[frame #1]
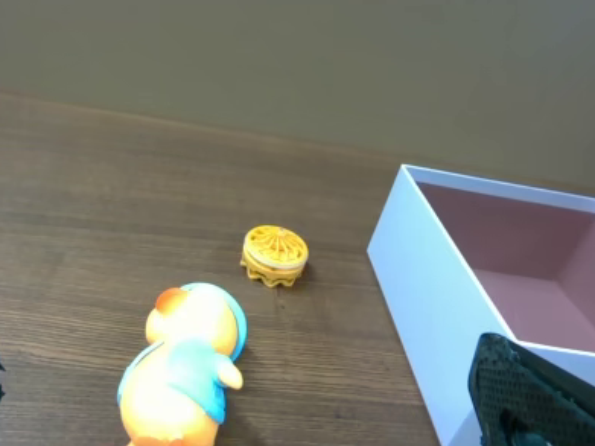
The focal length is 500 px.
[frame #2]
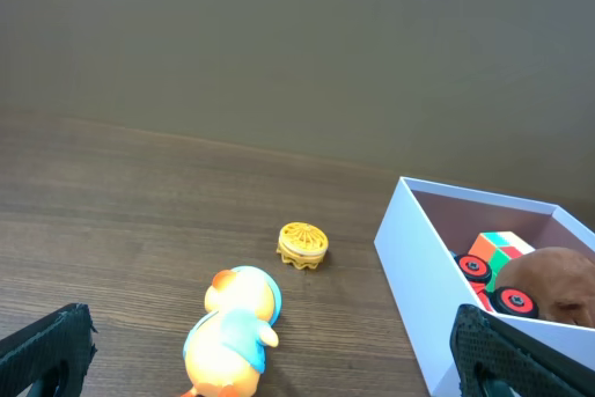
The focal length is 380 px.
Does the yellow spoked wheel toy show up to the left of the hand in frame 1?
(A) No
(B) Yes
(A) No
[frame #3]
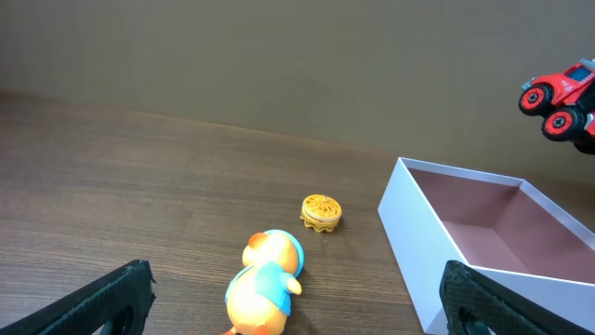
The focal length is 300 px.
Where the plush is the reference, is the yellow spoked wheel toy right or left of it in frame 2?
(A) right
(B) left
(B) left
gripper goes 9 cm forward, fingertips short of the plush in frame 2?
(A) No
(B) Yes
(B) Yes
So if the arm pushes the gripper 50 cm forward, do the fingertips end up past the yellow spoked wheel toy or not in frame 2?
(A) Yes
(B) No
(A) Yes
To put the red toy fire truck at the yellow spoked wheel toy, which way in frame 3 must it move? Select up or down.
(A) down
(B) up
(A) down
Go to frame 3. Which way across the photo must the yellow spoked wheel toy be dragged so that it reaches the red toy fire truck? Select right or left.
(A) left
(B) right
(B) right
